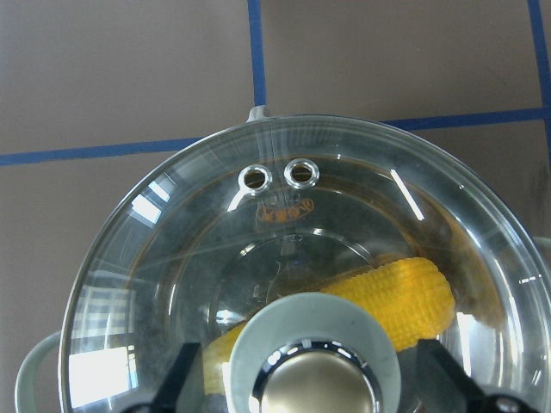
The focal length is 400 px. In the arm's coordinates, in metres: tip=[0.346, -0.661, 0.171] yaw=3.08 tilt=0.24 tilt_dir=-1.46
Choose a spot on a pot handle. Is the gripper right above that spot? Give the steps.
Pot handle: at (48, 344)
Where the gripper would land: (307, 353)
Offset right in the image ≈ -0.140 m
Offset up in the image ≈ -0.007 m (as if seen from straight overhead; perspective puts the point's pixel above the landing spot)
Image right, in the arm's axes = (cos(yaw), sin(yaw)) = (cos(3.08), sin(3.08)) = (-0.998, 0.062)
Image up, in the arm's axes = (-sin(yaw), cos(yaw)) = (-0.062, -0.998)
Move = offset right * image right + offset up * image up = -0.140 * (-0.998, 0.062) + (-0.007) * (-0.062, -0.998) = (0.140, -0.002) m
Target = tip + move = (0.346, -0.661) + (0.140, -0.002) = (0.486, -0.663) m
Length of the move = sqrt(0.140^2 + (-0.002)^2) = 0.140 m
Lined up (within 0.02 m)? 0.140 >= 0.02, so no
